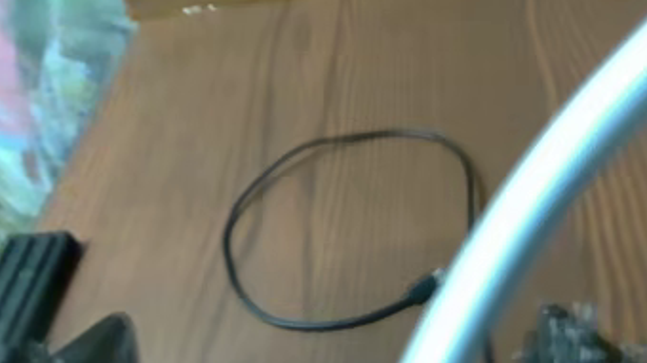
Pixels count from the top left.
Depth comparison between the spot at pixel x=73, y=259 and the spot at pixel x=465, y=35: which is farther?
spot at pixel x=465, y=35
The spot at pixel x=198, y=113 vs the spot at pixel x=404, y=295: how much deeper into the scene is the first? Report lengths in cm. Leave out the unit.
19.3
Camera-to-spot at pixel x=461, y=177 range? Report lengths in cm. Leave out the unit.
47.3
